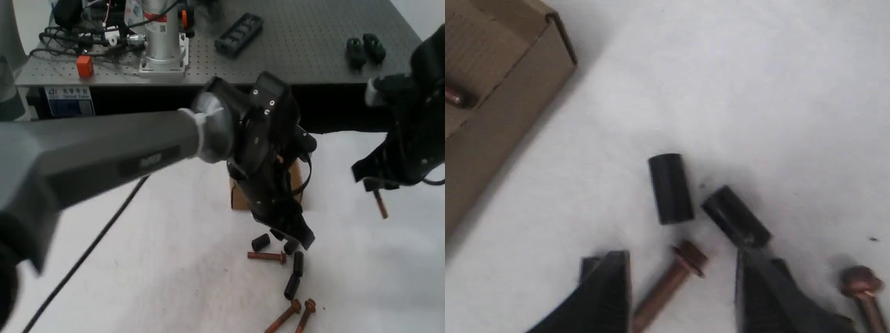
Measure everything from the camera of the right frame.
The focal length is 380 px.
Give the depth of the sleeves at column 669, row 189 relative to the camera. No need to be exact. approximately 8 inches
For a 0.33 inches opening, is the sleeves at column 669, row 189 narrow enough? no
